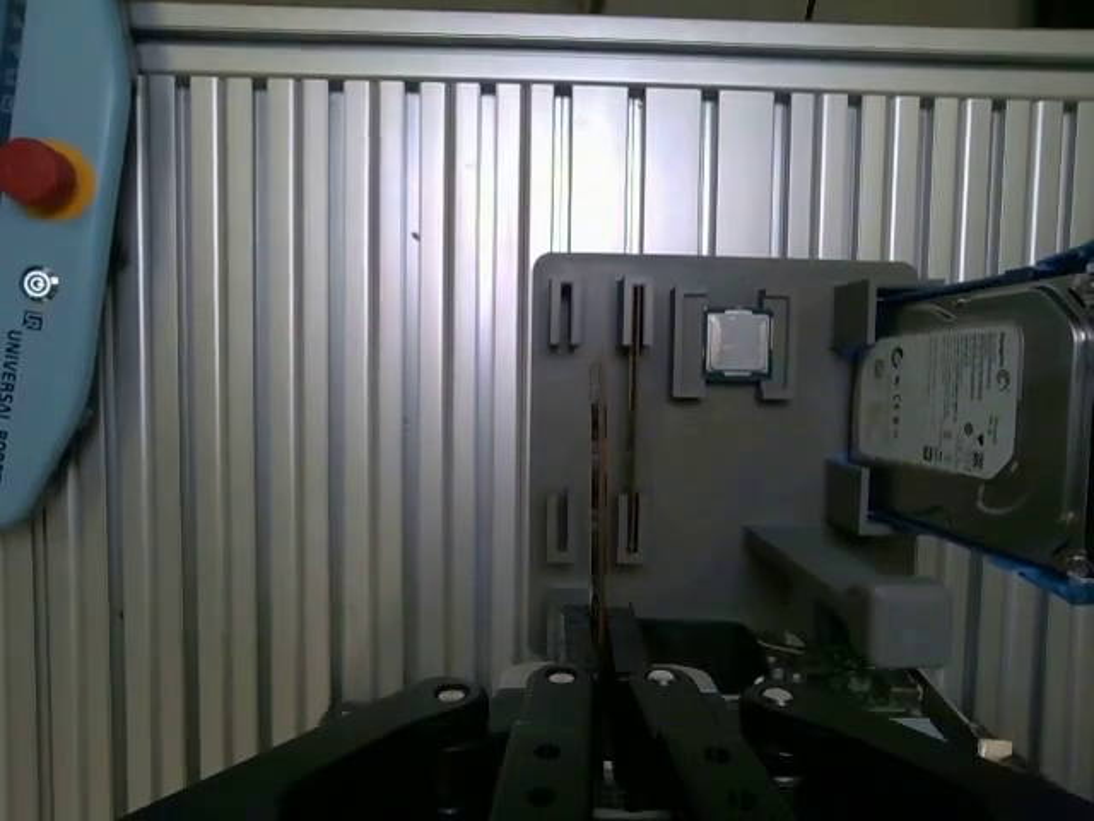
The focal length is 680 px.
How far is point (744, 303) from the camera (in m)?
0.352
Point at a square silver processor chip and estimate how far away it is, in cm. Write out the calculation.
Position in the image: (739, 334)
Edge pixels: (737, 310), (737, 377)
Apparent size = 377 - 310 = 67 px
Actual size ≈ 3.4 cm
Distance = focal length · actual size / apparent size = 680 · 3.4 / 67 = 34.5 cm
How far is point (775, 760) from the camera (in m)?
0.101
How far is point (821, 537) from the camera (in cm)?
34.7
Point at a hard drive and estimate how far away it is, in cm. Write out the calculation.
Position in the image: (975, 389)
Edge pixels: (968, 545), (976, 286)
Apparent size = √((976 - 968)² + (545 - 286)²) = 259 px
Actual size ≈ 10.2 cm
Distance = focal length · actual size / apparent size = 680 · 10.2 / 259 = 26.8 cm
